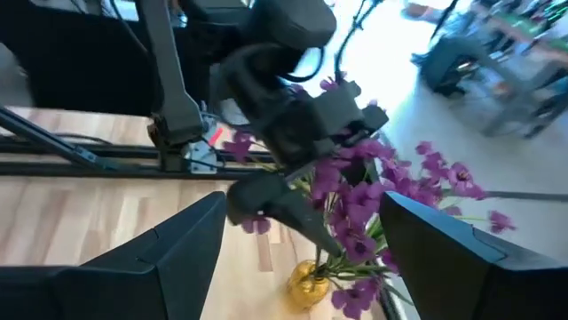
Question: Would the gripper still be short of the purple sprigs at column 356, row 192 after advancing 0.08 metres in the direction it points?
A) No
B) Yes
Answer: B

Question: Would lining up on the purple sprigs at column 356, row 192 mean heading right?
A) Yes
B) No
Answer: A

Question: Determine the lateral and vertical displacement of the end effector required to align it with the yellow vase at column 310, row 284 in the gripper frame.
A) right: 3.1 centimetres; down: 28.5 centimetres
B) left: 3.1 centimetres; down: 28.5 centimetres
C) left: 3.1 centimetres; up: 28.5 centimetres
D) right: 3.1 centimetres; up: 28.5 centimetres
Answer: A

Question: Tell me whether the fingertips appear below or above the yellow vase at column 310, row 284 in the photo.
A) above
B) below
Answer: A

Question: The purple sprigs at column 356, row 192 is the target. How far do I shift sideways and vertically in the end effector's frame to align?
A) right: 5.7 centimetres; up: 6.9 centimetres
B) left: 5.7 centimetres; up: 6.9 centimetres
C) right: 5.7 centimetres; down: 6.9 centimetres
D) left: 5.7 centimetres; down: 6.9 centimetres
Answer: C

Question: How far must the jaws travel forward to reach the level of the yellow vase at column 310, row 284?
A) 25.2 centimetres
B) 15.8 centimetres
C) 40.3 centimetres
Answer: A

